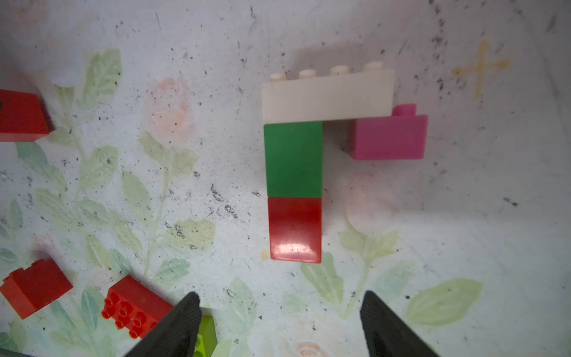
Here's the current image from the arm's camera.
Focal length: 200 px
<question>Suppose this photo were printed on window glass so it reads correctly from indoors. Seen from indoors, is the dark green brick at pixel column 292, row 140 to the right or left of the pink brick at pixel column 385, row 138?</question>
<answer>left</answer>
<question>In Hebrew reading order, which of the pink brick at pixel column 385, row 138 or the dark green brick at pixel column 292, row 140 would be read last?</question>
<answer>the dark green brick</answer>
